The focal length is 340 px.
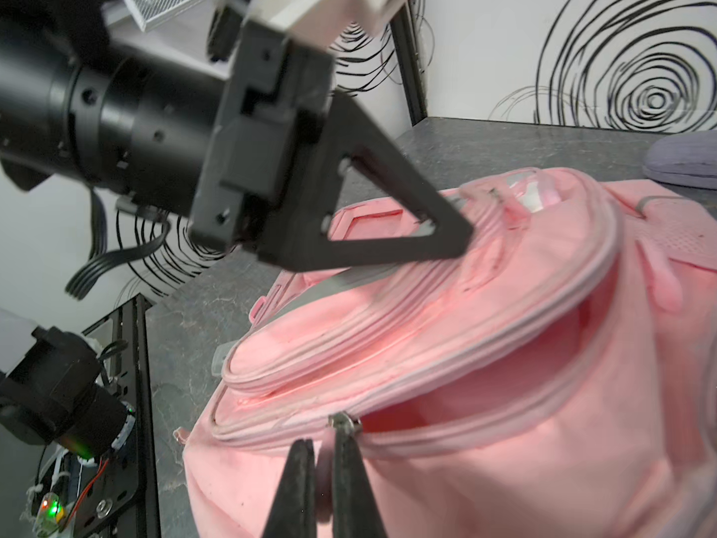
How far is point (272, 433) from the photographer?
15.2 centimetres

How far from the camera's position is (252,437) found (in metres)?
0.161

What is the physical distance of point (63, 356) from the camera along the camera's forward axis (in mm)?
300

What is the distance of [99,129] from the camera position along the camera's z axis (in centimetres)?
10.5

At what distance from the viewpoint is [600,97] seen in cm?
54.5

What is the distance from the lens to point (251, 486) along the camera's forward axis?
157mm

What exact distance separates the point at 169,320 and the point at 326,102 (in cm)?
54.0

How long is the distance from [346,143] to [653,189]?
0.977 ft

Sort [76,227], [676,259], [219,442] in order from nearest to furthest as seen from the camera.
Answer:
[219,442]
[676,259]
[76,227]

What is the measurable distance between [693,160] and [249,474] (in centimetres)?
48.5

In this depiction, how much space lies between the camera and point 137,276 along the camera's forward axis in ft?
1.987

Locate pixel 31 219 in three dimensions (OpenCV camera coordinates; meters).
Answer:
(-0.540, -0.076, 0.488)

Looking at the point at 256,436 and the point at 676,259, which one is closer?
the point at 256,436

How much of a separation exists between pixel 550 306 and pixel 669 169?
0.395 meters

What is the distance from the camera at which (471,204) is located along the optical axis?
163 millimetres

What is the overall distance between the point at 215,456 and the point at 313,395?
81 millimetres

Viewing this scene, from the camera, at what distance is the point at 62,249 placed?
0.526 metres

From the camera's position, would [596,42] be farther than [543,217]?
Yes

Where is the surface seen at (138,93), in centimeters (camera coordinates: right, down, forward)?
(-7.6, -5.7, 10.6)

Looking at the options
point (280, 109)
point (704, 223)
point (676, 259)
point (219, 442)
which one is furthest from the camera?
point (704, 223)

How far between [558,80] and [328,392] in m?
0.640

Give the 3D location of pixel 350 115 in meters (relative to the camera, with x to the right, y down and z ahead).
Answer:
(-0.004, -0.052, 0.121)

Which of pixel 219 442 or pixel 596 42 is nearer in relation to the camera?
pixel 219 442
